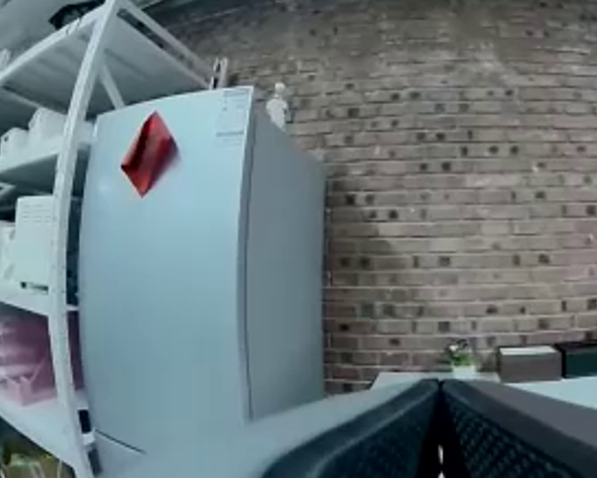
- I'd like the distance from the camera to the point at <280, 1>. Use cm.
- Around 152 cm.
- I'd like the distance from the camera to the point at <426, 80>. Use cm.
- Around 118 cm.
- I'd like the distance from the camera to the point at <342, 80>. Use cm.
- Around 133 cm.
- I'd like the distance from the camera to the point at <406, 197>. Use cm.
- Around 118 cm.
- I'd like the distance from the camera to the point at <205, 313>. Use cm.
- Around 74 cm.
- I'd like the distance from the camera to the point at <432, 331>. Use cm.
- Around 111 cm.
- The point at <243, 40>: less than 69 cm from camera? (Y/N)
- N.
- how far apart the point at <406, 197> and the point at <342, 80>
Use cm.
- Around 58 cm.
